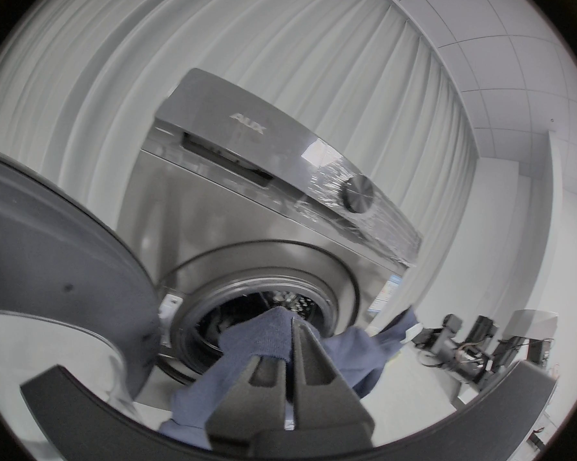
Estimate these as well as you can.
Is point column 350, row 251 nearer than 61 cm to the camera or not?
yep
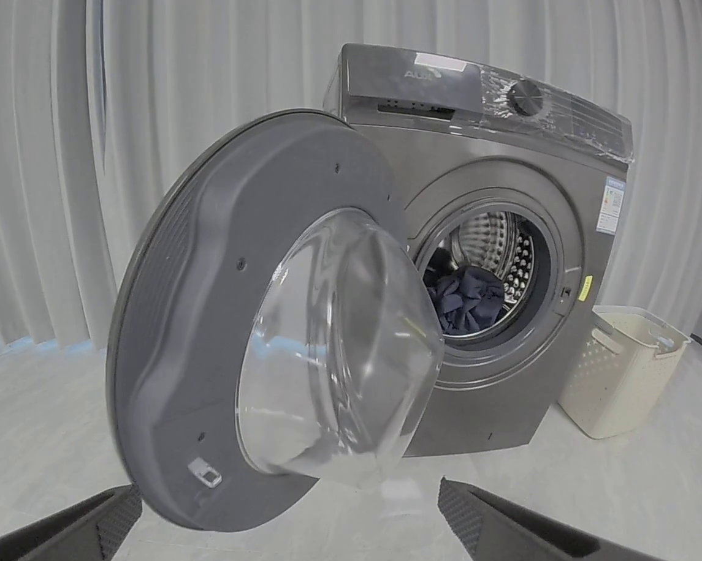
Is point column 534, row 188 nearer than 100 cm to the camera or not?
yep
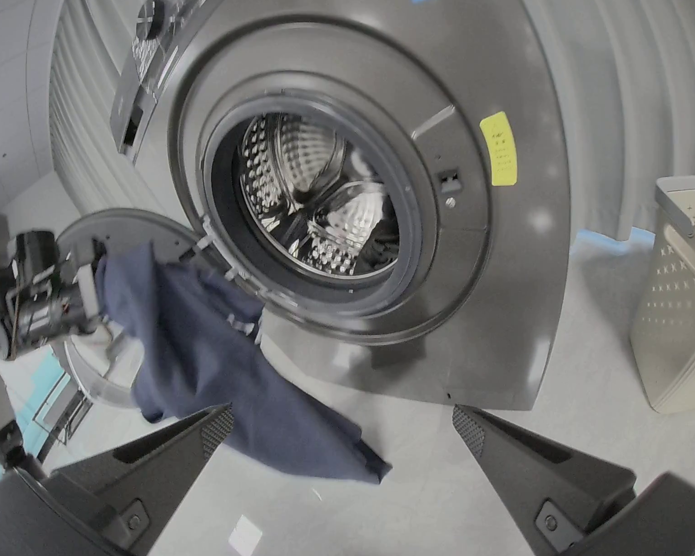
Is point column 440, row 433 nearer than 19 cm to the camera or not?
nope
